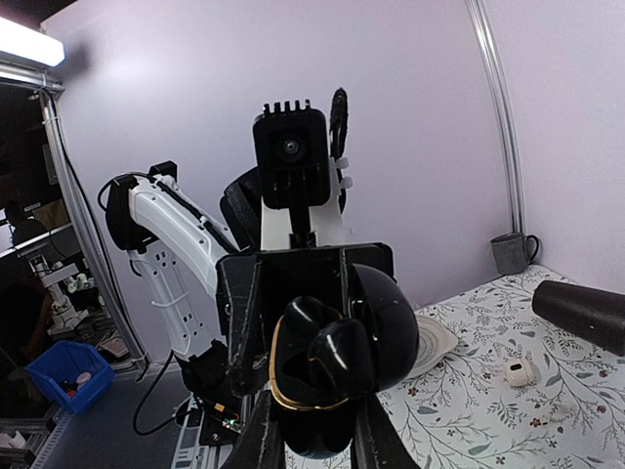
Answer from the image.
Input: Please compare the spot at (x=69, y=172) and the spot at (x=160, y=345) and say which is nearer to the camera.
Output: spot at (x=69, y=172)
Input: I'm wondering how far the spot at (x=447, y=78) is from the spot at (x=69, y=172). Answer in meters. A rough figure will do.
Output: 0.89
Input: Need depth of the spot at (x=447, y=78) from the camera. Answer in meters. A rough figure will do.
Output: 0.67
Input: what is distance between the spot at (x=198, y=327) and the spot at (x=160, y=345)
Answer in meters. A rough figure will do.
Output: 0.35
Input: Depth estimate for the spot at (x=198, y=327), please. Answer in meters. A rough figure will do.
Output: 0.48
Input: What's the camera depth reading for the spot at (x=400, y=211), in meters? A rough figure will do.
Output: 0.73
